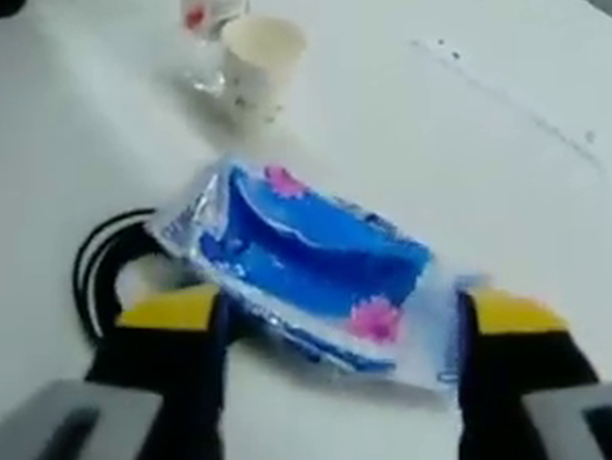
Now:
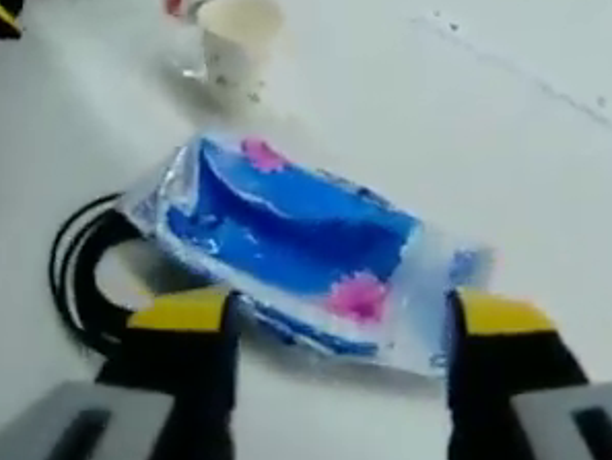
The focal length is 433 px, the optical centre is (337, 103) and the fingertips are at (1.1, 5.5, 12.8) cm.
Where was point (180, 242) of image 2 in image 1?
[212, 266]
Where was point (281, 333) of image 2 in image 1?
[306, 351]
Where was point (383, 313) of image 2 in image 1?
[398, 334]
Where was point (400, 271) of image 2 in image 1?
[413, 297]
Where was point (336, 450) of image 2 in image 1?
[353, 457]
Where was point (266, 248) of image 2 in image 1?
[293, 273]
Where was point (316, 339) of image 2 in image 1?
[339, 357]
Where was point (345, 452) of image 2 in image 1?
[360, 459]
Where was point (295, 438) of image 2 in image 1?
[315, 446]
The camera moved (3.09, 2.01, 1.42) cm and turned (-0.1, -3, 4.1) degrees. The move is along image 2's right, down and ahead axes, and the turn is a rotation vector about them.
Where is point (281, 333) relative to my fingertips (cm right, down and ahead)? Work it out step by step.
In image 1: (306, 351)
Lens distortion: too large to triangulate
Depth by eye ≈ 18.9 cm
Right of the camera ≈ -2.8 cm
Down from the camera ≈ 11.2 cm
Offset = (right, down, depth) - fingertips = (-2.8, 11.2, 18.9) - (1.1, 5.5, 12.8) = (-3.9, 5.7, 6.1) cm
Between the fingers? no
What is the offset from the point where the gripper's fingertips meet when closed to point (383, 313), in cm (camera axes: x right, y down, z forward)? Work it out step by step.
In image 1: (398, 334)
Lens distortion: too large to triangulate
Depth by eye ≈ 19.8 cm
Right of the camera ≈ 2.3 cm
Down from the camera ≈ 10.5 cm
Offset = (right, down, depth) - fingertips = (2.3, 10.5, 19.8) - (1.1, 5.5, 12.8) = (1.2, 5.0, 7.0) cm
Between the fingers? no
